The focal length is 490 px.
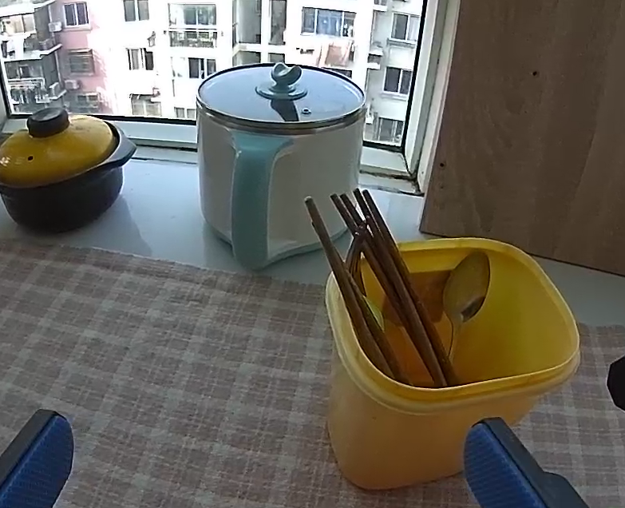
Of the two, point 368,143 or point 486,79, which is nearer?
point 486,79

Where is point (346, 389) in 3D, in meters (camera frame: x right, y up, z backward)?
(0.020, -0.076, -0.273)

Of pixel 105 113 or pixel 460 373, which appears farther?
pixel 105 113

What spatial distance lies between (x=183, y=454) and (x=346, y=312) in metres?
0.173

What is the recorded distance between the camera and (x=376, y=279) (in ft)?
1.002

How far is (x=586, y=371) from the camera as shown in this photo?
0.418m

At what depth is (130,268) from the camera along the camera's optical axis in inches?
18.56

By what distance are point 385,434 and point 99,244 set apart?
0.383 metres

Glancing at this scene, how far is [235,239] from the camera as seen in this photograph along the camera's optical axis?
1.415ft

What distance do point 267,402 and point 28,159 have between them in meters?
0.356

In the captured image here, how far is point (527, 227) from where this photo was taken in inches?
21.16

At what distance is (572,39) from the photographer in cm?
42.4

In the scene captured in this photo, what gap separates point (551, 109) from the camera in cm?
46.5

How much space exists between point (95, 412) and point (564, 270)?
0.522 metres

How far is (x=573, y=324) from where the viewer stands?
0.262m

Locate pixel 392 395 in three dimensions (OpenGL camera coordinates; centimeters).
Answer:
(3.9, -6.7, -22.6)

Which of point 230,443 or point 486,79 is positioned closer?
point 230,443

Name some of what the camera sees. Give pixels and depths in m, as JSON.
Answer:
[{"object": "checked cloth", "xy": [133, 416], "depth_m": 0.348}, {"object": "larger board", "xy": [622, 97], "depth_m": 0.440}, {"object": "yellow lid", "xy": [57, 176], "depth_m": 0.462}, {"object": "teal handle", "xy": [250, 200], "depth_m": 0.406}]
